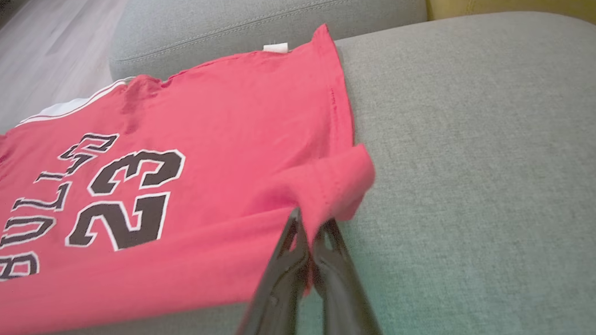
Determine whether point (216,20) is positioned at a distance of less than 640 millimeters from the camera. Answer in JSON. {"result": true}
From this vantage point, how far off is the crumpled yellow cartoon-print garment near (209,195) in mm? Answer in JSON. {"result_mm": null}
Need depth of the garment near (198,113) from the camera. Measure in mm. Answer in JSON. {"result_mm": 269}
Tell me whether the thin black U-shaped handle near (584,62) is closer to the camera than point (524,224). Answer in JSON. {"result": null}
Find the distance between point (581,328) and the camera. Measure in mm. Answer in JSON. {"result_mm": 119}
